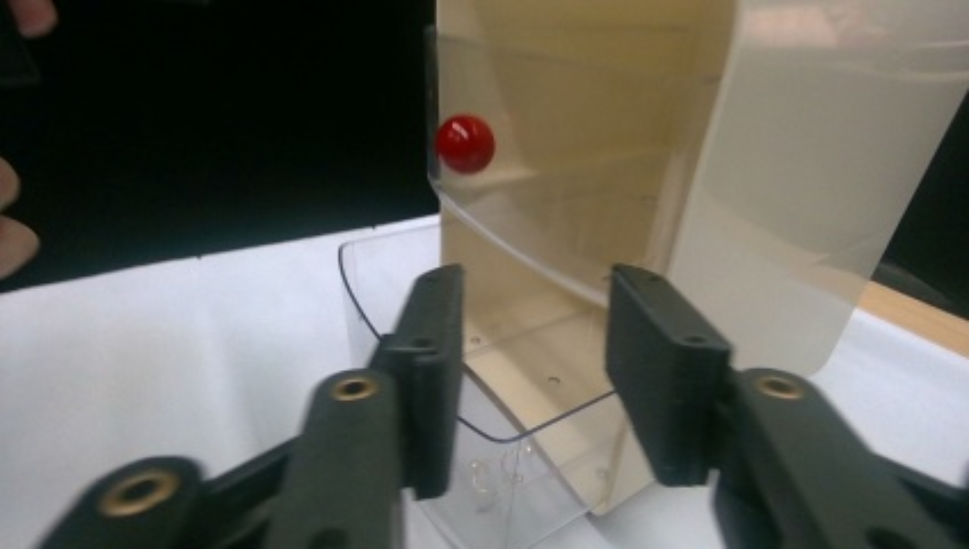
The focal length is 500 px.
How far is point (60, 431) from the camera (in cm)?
21.4
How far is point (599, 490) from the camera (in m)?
0.172
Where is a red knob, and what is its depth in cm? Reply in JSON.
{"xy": [465, 138], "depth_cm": 13.9}
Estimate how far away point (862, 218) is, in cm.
18.4
